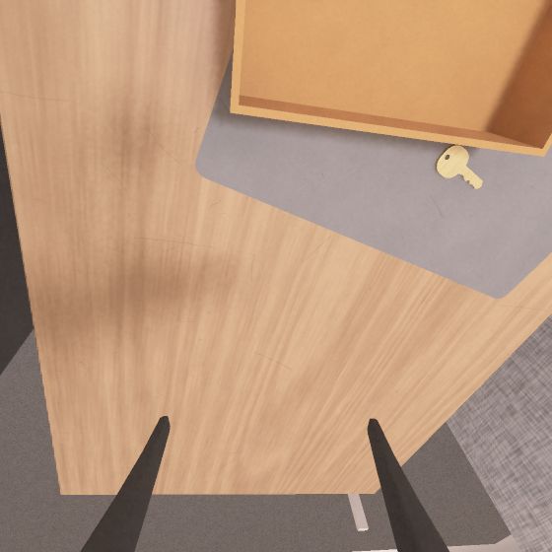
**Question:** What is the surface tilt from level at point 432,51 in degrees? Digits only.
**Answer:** 0

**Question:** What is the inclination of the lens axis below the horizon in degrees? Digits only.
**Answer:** 55

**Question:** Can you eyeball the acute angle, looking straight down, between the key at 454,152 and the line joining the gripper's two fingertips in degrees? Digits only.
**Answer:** 33

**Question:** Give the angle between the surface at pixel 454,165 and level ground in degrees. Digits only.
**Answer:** 0

